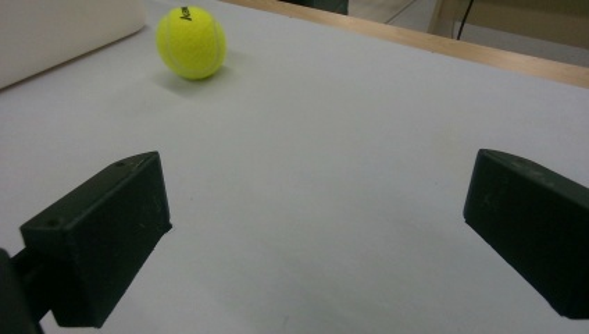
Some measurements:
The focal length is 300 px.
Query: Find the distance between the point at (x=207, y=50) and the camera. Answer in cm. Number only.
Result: 28.2
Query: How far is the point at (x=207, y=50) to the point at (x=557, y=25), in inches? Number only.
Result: 62.8
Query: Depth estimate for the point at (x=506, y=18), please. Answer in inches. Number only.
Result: 50.1
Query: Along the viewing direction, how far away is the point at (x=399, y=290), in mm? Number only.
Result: 162
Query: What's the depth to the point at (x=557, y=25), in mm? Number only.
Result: 1248
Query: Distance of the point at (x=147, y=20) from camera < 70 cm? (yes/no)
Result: yes
